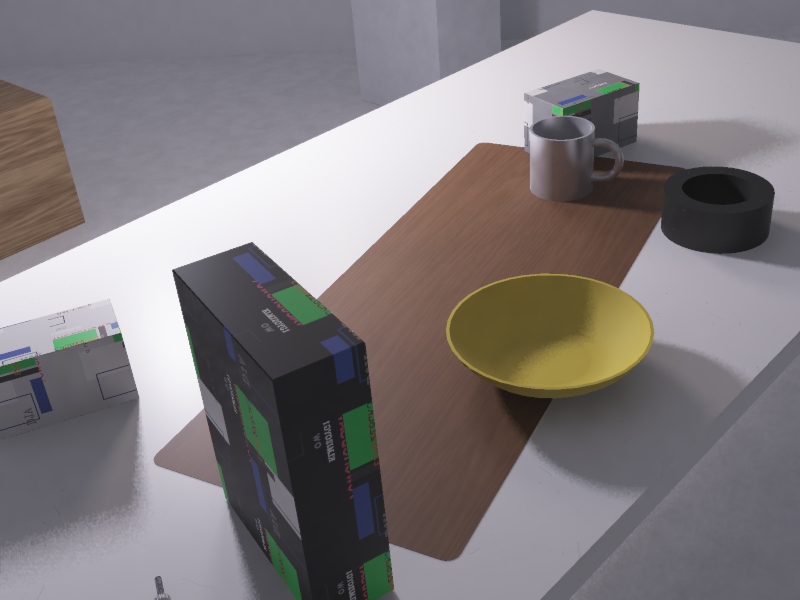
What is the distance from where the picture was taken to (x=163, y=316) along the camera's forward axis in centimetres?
101.4

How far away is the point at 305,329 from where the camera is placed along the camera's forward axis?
1.923ft

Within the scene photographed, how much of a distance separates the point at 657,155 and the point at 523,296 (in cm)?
41.3

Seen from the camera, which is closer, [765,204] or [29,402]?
[29,402]

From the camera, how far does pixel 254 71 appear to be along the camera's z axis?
12.655ft

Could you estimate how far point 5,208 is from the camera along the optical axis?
8.634 ft

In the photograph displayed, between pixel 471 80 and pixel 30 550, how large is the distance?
103.6cm

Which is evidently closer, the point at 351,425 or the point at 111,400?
the point at 351,425

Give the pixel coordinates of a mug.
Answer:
(567, 159)

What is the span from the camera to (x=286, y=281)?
0.636m

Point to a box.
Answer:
[587,103]

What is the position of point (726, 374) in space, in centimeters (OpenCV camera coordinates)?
(28.8, 6.6, 86.0)

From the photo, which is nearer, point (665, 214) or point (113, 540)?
point (113, 540)

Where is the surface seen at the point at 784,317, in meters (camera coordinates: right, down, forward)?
(0.365, 0.017, 0.926)

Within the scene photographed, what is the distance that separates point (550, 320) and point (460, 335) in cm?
9.9

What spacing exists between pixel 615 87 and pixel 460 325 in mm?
497

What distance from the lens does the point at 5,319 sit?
3.390ft

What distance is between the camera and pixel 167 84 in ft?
12.487

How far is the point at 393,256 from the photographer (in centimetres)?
108.2
